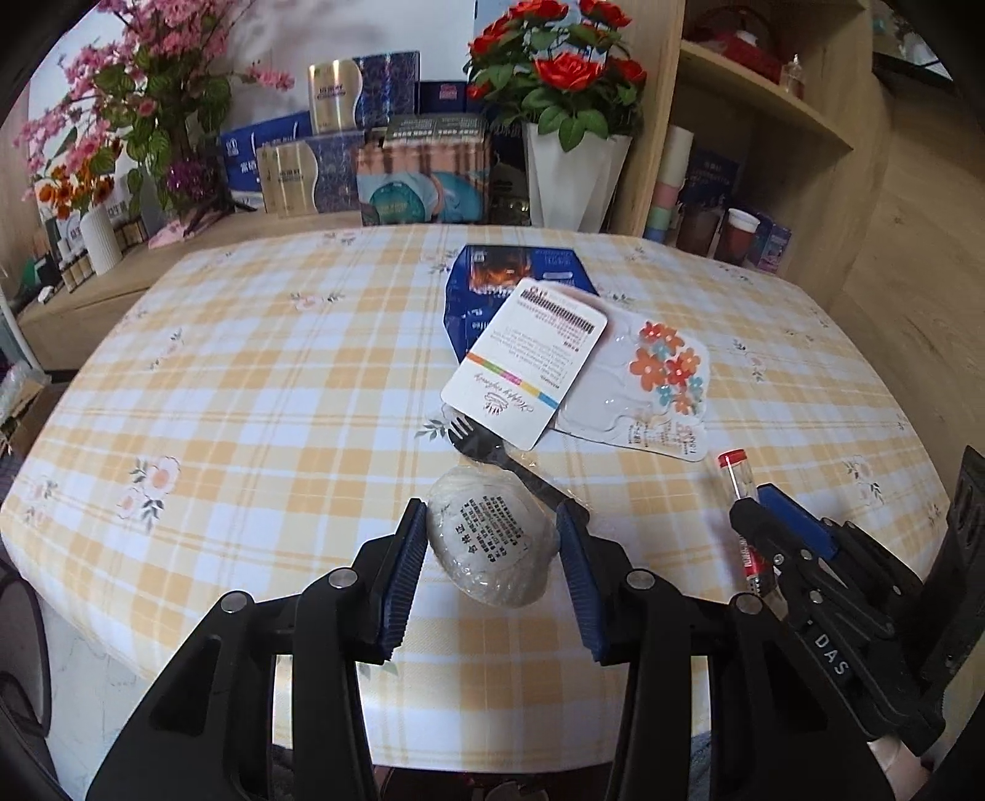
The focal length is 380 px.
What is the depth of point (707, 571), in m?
0.186
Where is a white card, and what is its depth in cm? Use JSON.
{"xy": [529, 364], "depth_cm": 24.4}
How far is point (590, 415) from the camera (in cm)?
25.3
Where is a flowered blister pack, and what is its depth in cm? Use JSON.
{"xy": [652, 382], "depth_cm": 26.5}
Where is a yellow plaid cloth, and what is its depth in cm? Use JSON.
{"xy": [245, 369], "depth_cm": 27.8}
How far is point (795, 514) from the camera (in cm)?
14.6
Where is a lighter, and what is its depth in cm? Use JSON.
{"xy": [735, 477], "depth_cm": 16.7}
